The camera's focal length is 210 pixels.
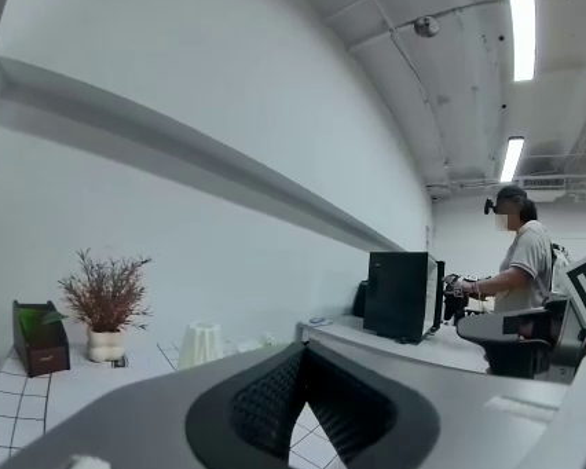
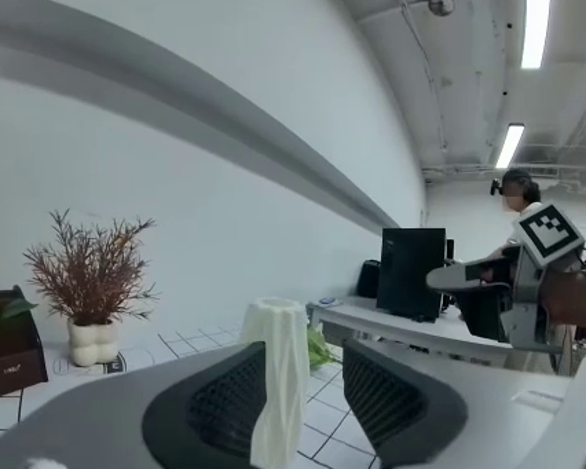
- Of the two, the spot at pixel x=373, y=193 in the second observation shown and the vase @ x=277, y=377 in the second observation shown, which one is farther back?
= spot at pixel x=373, y=193 in the second observation shown
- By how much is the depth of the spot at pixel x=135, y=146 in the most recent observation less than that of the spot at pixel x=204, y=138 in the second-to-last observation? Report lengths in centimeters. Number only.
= 19.6
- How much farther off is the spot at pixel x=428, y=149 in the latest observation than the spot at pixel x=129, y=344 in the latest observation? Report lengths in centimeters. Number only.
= 265.0
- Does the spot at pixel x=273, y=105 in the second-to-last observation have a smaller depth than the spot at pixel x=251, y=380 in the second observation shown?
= nope
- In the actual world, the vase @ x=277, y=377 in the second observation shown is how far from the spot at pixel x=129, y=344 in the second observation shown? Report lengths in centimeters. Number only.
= 45.6
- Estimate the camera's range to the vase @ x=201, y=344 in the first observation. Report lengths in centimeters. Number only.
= 24.1
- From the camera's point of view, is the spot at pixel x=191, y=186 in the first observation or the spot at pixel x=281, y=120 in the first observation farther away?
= spot at pixel x=281, y=120 in the first observation
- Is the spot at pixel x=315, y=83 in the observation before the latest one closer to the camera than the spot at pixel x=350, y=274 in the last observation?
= yep
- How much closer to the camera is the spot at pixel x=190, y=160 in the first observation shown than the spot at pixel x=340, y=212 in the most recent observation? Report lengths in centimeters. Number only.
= 60.5
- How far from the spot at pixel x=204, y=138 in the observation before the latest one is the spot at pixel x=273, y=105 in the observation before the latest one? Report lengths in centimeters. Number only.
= 39.1
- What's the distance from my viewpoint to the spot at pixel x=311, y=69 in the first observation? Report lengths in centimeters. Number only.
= 109.9
